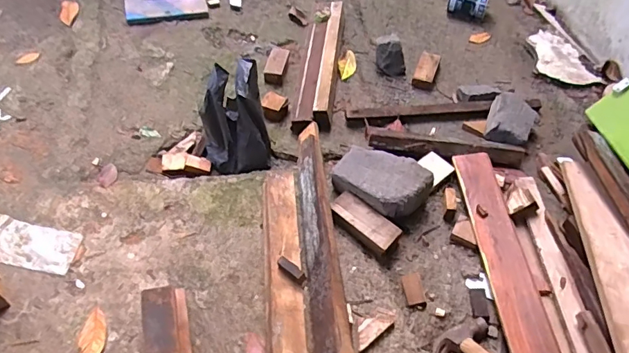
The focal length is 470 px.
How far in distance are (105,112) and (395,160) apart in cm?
77.6

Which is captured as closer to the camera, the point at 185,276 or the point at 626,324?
the point at 626,324

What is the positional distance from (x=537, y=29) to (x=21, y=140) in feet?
5.051

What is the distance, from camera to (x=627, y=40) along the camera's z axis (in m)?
1.310

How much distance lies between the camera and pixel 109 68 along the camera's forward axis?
53.59 inches

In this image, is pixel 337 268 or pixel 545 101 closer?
pixel 337 268

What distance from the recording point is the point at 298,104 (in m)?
1.222

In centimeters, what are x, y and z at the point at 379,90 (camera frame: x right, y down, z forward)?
(18.9, -24.7, 133.3)

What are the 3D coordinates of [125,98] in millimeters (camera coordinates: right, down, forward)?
(-511, -210, 1293)

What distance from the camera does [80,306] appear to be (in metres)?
0.903

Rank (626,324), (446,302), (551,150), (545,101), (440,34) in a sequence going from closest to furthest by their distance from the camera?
(626,324) < (446,302) < (551,150) < (545,101) < (440,34)

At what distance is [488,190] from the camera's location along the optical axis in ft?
3.344

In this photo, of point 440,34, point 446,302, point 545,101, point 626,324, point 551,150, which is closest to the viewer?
point 626,324

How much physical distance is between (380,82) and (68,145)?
83.7cm

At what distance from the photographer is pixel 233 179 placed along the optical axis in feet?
3.643

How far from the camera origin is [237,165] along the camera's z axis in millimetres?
1135

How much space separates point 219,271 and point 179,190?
24.1cm

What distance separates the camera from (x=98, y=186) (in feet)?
3.590

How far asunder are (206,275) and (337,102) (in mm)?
606

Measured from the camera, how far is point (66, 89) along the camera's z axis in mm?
1313

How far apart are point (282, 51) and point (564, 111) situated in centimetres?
81.5

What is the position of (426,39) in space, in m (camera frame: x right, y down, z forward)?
(0.360, -0.442, 1.490)

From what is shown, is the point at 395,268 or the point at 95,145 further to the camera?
the point at 95,145
